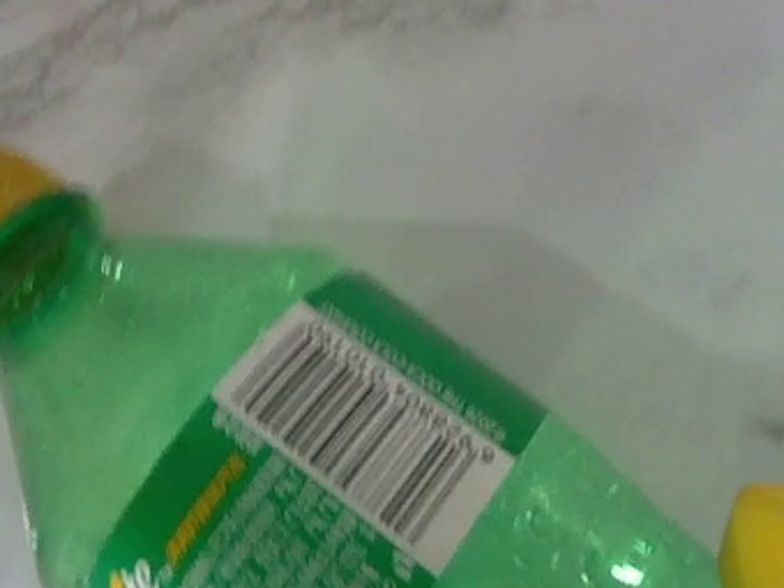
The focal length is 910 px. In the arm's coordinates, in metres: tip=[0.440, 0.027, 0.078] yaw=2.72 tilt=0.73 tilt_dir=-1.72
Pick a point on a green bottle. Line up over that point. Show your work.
Green bottle: pixel (305, 515)
Where the gripper would land: (285, 525)
Error right in the image: about 0.002 m
Error up in the image: about 0.002 m
Image right, in the arm's axes = (cos(yaw), sin(yaw)) = (cos(2.72), sin(2.72)) = (-0.912, 0.409)
Image up, in the arm's axes = (-sin(yaw), cos(yaw)) = (-0.409, -0.912)
Move = error right * image right + error up * image up = 0.002 * (-0.912, 0.409) + 0.002 * (-0.409, -0.912) = (-0.003, -0.001) m
Goal = tip + move = (0.440, 0.027) + (-0.003, -0.001) = (0.437, 0.026) m
Length of the move = sqrt((-0.003)^2 + (-0.001)^2) = 0.003 m
Lined up to begin with (within 0.02 m)? 0.003 < 0.02, so yes
